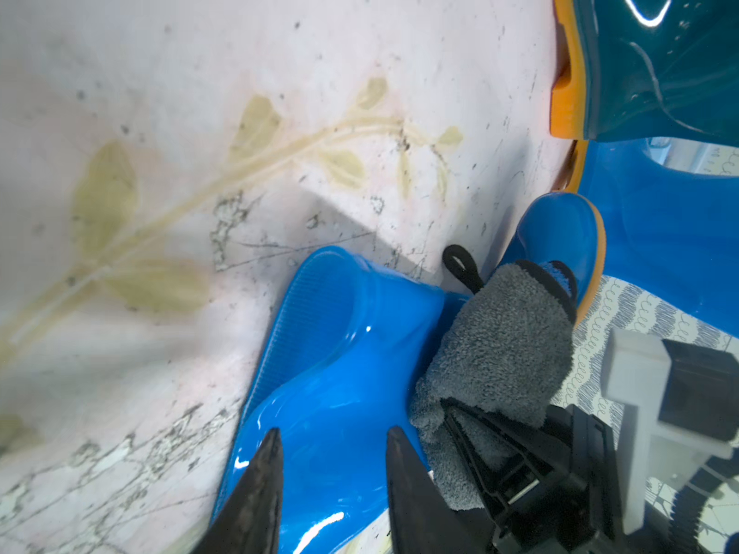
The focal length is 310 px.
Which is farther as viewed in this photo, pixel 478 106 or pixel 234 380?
pixel 478 106

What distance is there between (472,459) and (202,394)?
0.601 ft

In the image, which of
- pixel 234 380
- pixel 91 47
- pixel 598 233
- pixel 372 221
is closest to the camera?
pixel 91 47

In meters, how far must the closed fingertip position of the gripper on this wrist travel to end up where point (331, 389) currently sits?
0.060

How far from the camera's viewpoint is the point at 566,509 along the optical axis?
7.28 inches

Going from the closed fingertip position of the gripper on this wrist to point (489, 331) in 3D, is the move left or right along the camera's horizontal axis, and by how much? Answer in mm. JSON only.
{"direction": "right", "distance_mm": 79}

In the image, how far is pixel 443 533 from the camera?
6.3cm

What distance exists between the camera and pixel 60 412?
0.073 m

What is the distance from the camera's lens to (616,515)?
17.8cm

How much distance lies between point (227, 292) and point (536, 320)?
0.551ft

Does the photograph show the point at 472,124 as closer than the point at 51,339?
No

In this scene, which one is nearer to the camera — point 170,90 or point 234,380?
point 170,90

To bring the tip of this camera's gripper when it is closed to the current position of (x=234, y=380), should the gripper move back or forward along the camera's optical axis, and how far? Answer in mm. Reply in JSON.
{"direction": "forward", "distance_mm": 19}

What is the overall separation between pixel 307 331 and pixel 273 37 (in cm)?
9.0

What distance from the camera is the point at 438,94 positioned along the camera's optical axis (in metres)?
0.159

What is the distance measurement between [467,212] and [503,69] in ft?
0.282

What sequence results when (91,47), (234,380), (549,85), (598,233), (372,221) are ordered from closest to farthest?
(91,47) → (234,380) → (372,221) → (598,233) → (549,85)

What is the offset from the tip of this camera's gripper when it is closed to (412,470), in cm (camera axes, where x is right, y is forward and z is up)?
(2.1, -1.7, 0.4)

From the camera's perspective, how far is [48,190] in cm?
5.9

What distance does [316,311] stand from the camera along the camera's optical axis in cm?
11.5

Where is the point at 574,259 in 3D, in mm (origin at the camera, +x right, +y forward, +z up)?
(144, 240, 12)

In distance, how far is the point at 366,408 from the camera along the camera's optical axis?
185mm

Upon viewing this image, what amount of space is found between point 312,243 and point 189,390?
66mm

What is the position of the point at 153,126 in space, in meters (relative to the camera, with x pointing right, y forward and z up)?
(-0.053, 0.070, 0.035)

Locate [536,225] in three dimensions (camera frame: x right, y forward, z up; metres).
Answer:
(0.132, 0.265, 0.039)

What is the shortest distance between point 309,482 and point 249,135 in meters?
0.153

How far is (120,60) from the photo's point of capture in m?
0.062
